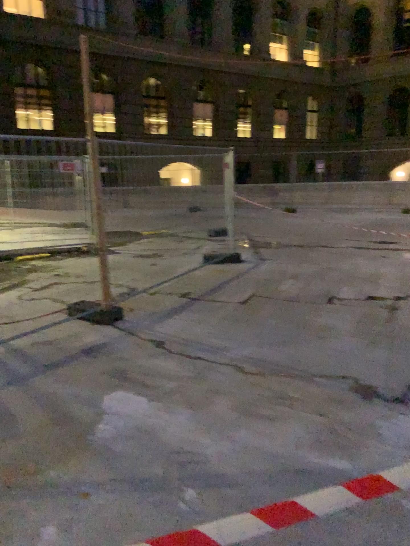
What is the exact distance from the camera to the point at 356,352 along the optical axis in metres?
3.98

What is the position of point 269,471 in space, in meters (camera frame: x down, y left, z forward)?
(1.10, -0.35, 2.44)

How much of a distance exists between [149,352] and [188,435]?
4.61 feet

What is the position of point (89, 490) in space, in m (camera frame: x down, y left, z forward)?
(1.15, 0.59, 2.34)

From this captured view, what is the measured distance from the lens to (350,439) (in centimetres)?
270

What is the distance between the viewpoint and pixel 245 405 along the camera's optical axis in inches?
124

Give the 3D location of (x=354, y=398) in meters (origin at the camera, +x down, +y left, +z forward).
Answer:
(0.93, -1.05, 3.18)

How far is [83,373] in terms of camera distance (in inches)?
147

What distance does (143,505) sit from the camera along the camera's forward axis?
7.28 ft

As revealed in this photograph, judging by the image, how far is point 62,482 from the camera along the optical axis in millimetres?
2414

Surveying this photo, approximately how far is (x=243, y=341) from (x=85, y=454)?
2.04 metres

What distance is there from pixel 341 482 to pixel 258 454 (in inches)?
18.7

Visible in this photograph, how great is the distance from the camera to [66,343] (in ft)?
14.2

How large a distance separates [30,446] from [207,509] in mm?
1214

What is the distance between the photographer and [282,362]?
385 centimetres

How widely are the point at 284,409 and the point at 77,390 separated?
1.55 m

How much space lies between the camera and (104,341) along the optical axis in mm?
4367
